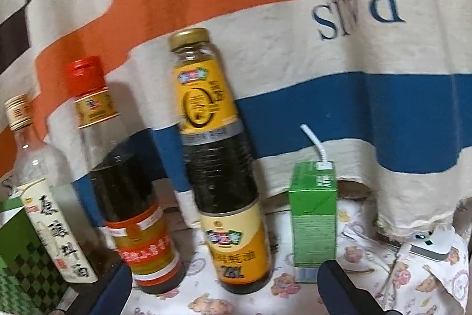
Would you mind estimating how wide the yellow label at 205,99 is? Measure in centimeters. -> 3.9cm
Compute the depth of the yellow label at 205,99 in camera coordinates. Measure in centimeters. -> 18.0cm
